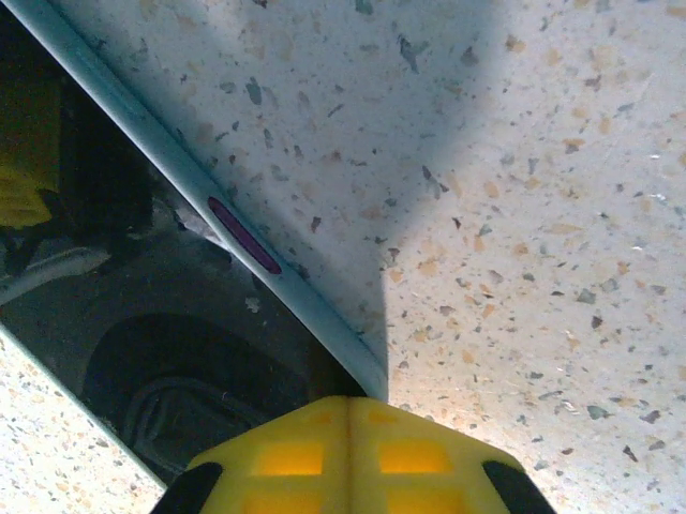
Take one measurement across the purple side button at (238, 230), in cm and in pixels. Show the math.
Physical span ≈ 2.2 cm
Endpoints: (208, 198), (278, 273)
Apparent span = sqrt((278 - 208)^2 + (273 - 198)^2) = 103 px
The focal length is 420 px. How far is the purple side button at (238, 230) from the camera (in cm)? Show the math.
Depth = focal length * physical span / apparent span = 420 * 2.2 / 103 = 9.0 cm
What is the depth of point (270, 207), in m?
0.092
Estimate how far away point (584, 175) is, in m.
0.074
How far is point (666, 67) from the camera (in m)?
0.067
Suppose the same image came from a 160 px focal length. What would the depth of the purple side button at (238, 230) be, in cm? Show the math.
Depth = focal length * physical span / apparent span = 160 * 2.2 / 103 = 3.4 cm
